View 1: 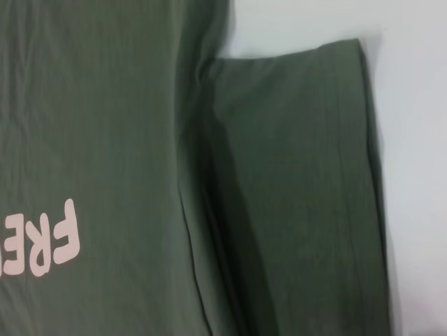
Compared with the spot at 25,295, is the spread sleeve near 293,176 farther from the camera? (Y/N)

N

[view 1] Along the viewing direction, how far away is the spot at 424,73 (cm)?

19.4 cm

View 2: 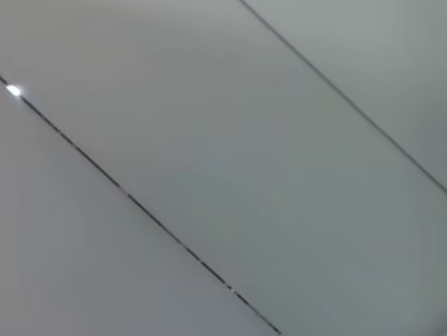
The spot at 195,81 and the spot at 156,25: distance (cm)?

8.8 cm

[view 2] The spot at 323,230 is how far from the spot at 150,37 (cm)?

35.0 cm

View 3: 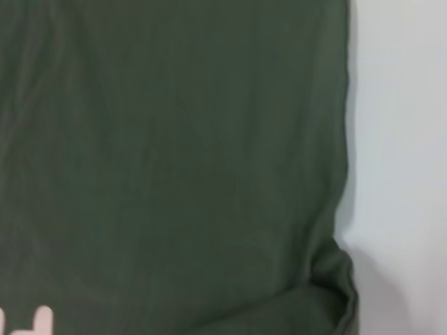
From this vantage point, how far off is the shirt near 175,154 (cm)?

28.4 cm

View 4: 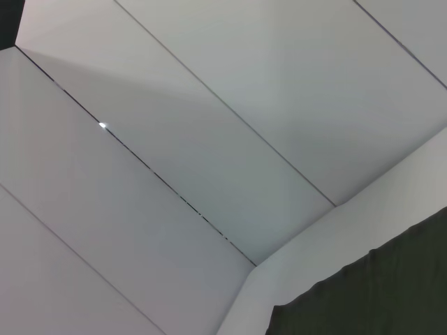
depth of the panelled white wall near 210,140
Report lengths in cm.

125.2 cm

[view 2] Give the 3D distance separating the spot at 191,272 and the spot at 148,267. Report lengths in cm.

7.0 cm

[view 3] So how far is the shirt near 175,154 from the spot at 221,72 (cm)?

6.6 cm

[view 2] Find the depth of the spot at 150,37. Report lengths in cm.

127.2 cm

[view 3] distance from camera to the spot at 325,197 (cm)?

24.8 cm

